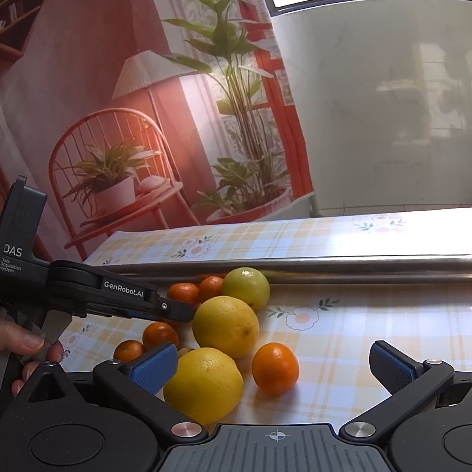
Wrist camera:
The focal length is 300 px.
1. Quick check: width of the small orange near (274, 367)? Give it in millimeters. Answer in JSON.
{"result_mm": 36}
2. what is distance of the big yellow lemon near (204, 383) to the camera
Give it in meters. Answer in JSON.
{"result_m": 0.185}
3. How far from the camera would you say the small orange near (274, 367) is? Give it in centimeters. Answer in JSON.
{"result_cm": 20.3}
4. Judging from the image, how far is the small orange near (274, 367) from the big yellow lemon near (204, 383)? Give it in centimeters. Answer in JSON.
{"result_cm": 5.1}
